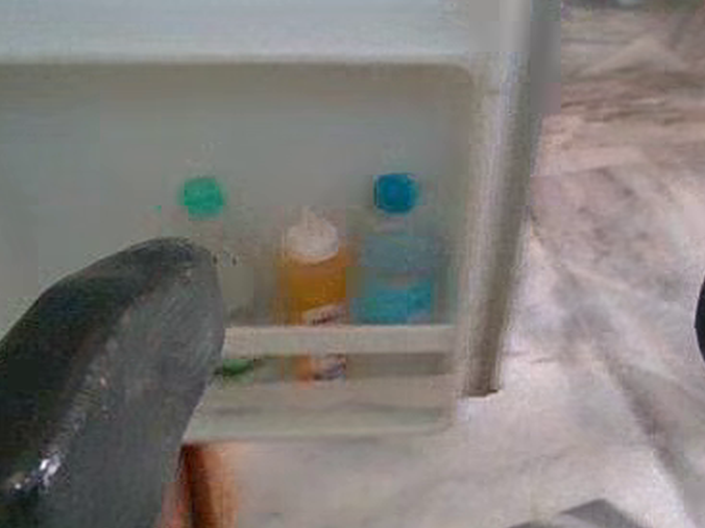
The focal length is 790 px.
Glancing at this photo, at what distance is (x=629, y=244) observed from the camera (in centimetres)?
125.4

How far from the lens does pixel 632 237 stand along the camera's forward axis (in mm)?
1267

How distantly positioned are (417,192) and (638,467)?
2.002ft

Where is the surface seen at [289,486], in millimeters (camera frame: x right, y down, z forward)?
(-73, 259, 923)

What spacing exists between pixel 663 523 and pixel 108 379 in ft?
3.138

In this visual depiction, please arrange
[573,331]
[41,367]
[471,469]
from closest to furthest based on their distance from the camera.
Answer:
[41,367]
[471,469]
[573,331]

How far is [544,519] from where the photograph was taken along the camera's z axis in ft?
2.945

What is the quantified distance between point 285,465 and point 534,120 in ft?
1.977

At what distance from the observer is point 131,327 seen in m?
0.075

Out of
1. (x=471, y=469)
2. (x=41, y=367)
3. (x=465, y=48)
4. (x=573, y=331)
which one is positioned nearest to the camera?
(x=41, y=367)

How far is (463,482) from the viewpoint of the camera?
36.54 inches

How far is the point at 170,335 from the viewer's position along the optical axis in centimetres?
8.5

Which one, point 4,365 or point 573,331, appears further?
point 573,331

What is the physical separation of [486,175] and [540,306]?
692mm

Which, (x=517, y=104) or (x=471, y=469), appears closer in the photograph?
(x=517, y=104)

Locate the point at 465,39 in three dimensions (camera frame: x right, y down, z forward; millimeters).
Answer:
(63, -125, 428)

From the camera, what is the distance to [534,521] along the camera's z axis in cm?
89.5

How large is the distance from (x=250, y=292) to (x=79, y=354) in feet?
1.696

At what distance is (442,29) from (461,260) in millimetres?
168

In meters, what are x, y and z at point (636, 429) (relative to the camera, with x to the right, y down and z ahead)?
(0.365, 0.213, 0.983)

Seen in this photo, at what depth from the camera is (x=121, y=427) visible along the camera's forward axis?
73 mm

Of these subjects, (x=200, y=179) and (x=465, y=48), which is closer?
(x=465, y=48)

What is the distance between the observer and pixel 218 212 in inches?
20.65
